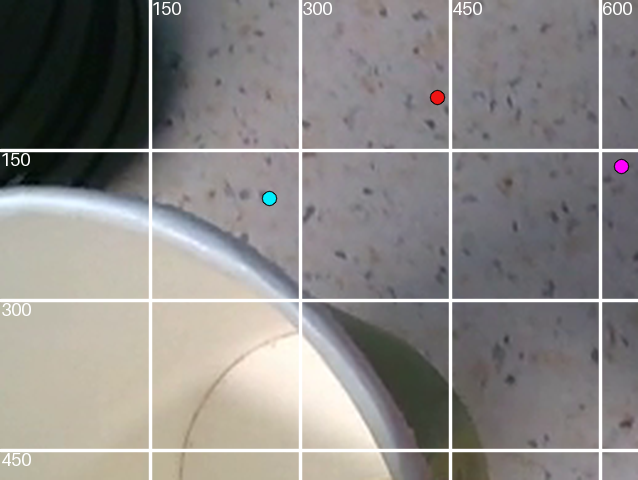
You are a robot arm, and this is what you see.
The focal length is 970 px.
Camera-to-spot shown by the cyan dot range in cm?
around 23.3 centimeters
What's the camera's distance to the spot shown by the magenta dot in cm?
around 20.6 centimeters
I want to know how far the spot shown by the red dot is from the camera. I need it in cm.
around 22.2 centimeters
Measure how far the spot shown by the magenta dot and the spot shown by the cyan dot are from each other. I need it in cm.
around 8.3 centimeters
